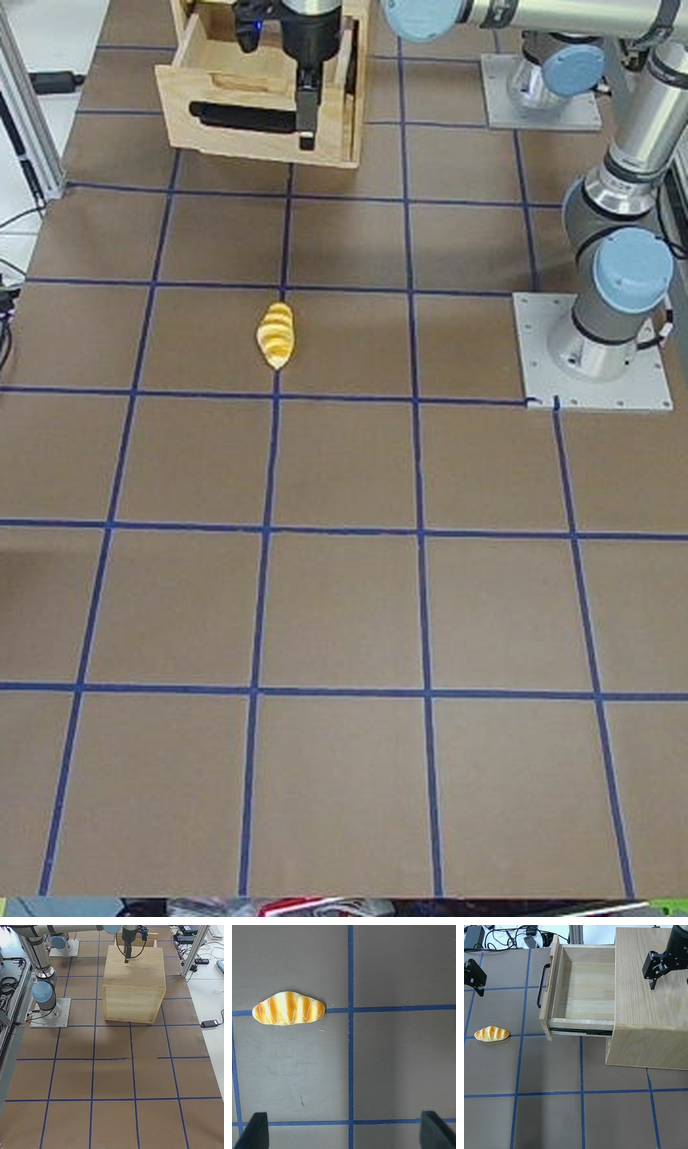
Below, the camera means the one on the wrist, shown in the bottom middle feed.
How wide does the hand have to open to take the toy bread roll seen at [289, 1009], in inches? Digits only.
2.4
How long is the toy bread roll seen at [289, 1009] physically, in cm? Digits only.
13.3
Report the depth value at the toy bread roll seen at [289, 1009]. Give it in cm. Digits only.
46.9
